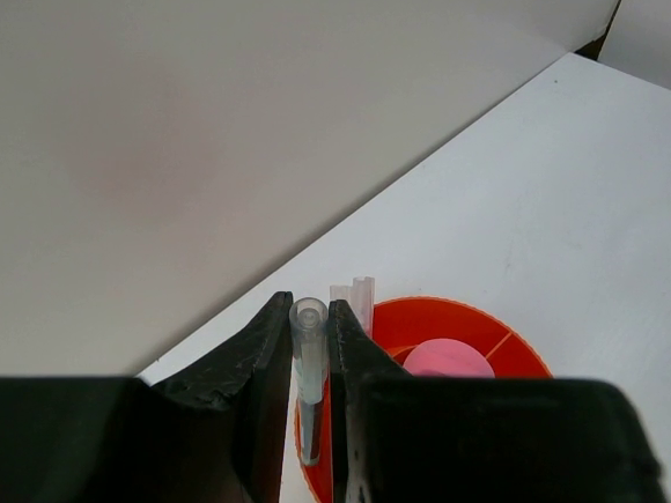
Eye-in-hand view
Operator: Roughly how far is the pen at pixel <309, 385> from point <281, 150> in the actual scene?
Robot: 8.9 inches.
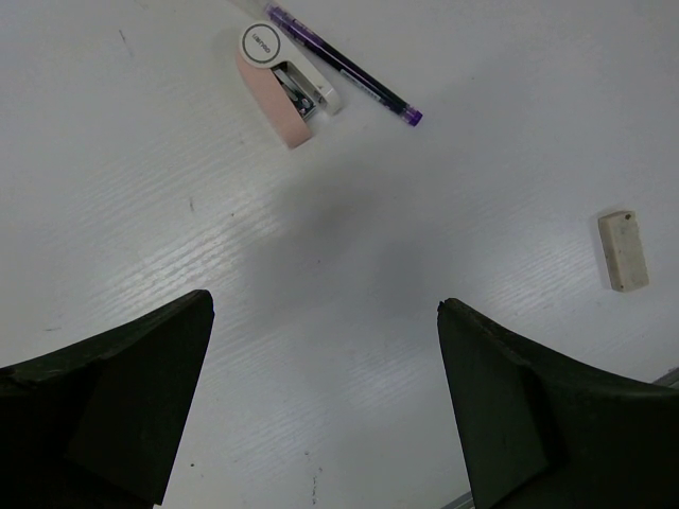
Operator: Roughly how far is the purple pen at pixel <345, 66> from the table at pixel <319, 212> in the actual scene?
Robot: 3.6 inches.
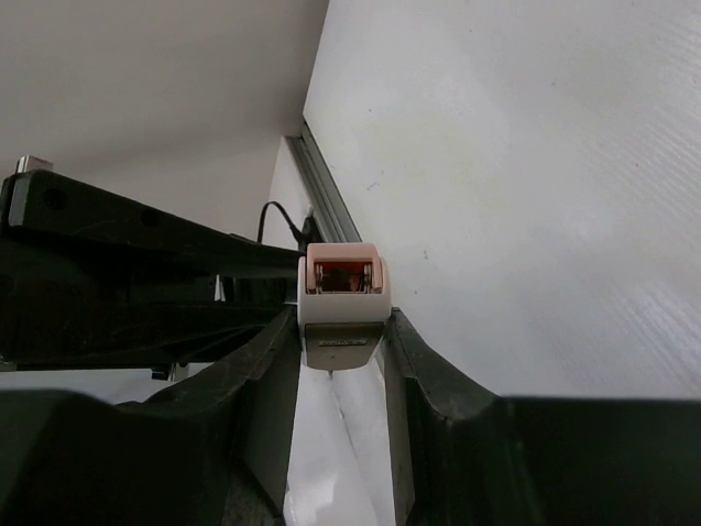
Operator: Roughly how far is point <683, 39> from the metal rail at pixel <330, 197> in the actual scene?
Robot: 17.5 inches.
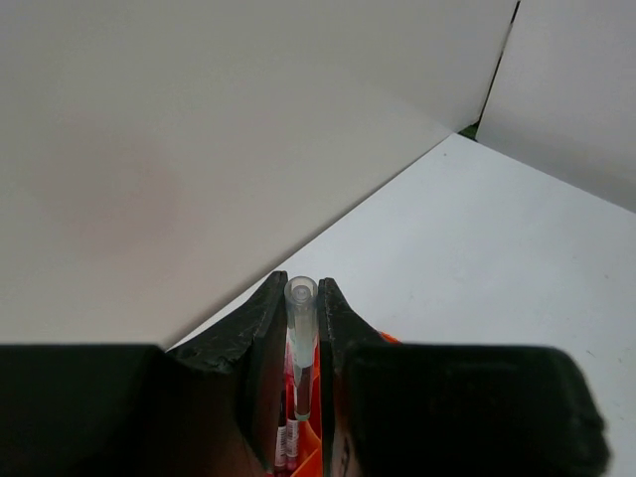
Operator: Roughly how far is point <515, 278> from point <344, 134> in the actual scene?
Robot: 10.8 inches.
